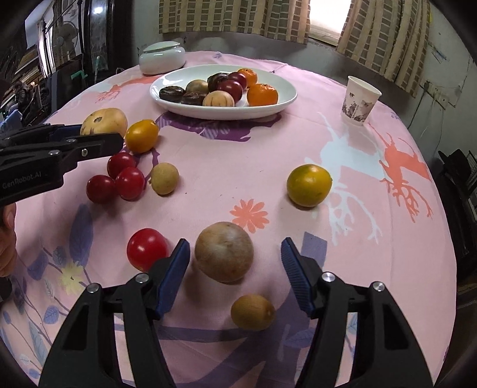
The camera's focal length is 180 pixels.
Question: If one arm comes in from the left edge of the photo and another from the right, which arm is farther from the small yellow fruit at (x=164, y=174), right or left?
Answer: right

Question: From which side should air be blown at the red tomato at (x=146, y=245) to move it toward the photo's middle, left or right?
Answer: left

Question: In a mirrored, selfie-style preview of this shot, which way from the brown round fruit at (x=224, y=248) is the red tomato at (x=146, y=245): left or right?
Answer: right

